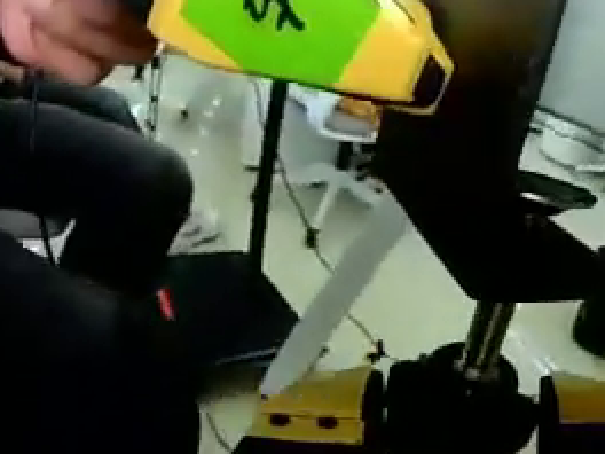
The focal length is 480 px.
Can you tell if the black knob at (x=450, y=432) is more than 200 mm away from the camera? Yes or no?
no
Need depth of pixel (x=395, y=58) from the camera. Roughly is fine.
62 mm
The fixture at (x=480, y=104) is how far from the black knob at (x=450, y=432)? Roughly is fine.
73 mm
Depth estimate for the fixture at (x=480, y=104), please. Roughly is fine.
61 mm
which is nearer, pixel (x=372, y=81) or pixel (x=596, y=239)
pixel (x=372, y=81)
Would you say pixel (x=269, y=374) is behind pixel (x=205, y=308), depth-wise, from the camera's view? Yes or no?
no
